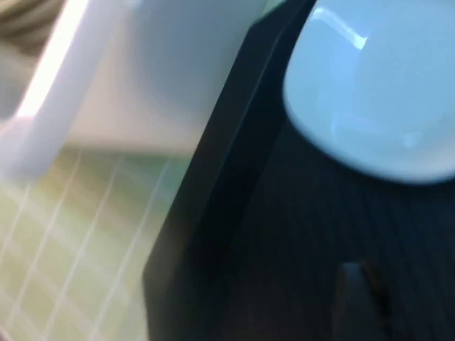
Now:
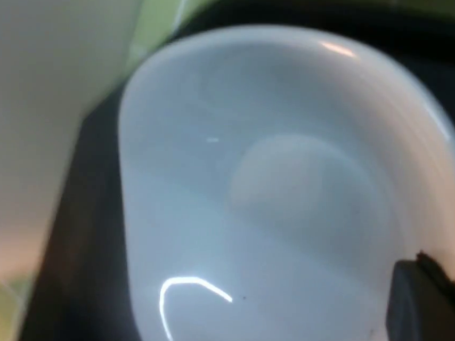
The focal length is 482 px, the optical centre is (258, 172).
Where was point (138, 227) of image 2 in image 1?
[293, 104]
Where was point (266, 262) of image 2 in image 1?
[380, 124]
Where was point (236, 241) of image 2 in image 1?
[358, 113]
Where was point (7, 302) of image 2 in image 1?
[148, 187]
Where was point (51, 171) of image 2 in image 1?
[216, 80]
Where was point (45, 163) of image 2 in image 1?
[215, 72]
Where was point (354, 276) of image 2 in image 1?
[441, 123]
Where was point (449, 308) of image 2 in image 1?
on the gripper
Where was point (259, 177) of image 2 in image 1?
[379, 72]
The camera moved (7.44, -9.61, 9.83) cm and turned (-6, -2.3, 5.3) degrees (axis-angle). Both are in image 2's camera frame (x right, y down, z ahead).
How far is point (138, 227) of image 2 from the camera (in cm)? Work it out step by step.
In image 1: (293, 104)
Lens distortion: small
Corrected for the turn = (293, 104) rotated by (6, 2.3, -5.3) degrees = (304, 47)
Disparity in y = 47 - 227 = -180 px
Pixels from centre = 47 - 172 = -125 px
Depth = (focal length * move down - pixels from centre * move ahead) / disparity = (482 * (-9.61) - (-125) * 9.83) / (-180) = (-4632.02 - (-1228.75)) / (-180) = -3403.27 / (-180) = 18.9 cm
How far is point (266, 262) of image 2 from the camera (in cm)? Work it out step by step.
In image 1: (380, 124)
Lens distortion: small
Corrected for the turn = (380, 124) rotated by (6, 2.3, -5.3) degrees = (396, 59)
Disparity in y = 59 - 262 = -203 px
Pixels from centre = 59 - 172 = -113 px
Depth = (focal length * move down - pixels from centre * move ahead) / disparity = (482 * (-9.61) - (-113) * 9.83) / (-203) = (-4632.02 - (-1110.79)) / (-203) = -3521.23 / (-203) = 17.3 cm
